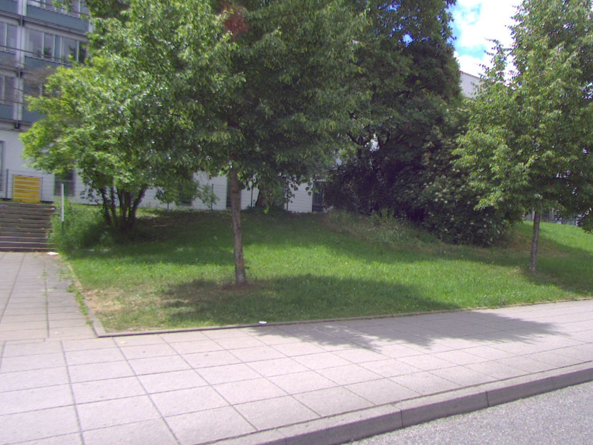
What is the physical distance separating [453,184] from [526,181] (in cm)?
699

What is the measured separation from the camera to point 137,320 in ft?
20.9

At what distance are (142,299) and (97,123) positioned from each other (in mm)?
2724

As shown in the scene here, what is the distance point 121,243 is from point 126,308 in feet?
30.6

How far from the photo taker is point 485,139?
1269 centimetres

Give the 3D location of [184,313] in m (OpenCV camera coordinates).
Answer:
(-1.59, 1.24, 6.85)

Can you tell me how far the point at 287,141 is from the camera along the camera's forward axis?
818 cm

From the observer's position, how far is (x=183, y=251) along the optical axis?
13.7m

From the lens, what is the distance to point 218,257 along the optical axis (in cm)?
1262

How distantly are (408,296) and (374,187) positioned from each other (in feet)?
49.3

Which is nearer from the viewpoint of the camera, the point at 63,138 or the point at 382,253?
the point at 63,138

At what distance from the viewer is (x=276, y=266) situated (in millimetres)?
11730

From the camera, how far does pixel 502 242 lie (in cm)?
1923

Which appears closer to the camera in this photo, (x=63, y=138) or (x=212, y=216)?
(x=63, y=138)

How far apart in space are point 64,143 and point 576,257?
17.5 meters

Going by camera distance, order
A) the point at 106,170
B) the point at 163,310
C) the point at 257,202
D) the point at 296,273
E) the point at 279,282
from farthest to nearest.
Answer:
the point at 257,202
the point at 106,170
the point at 296,273
the point at 279,282
the point at 163,310

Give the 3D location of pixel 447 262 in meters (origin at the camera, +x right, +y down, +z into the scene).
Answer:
(4.42, 1.12, 13.49)

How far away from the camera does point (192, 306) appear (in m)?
7.27

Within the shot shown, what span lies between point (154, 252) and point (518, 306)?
9.69 metres

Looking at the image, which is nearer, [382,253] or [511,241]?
[382,253]

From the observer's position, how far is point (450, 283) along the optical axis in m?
9.84

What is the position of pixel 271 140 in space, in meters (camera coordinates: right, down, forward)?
(-0.42, -1.38, 8.39)

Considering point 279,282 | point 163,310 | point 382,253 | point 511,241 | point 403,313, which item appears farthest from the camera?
point 511,241
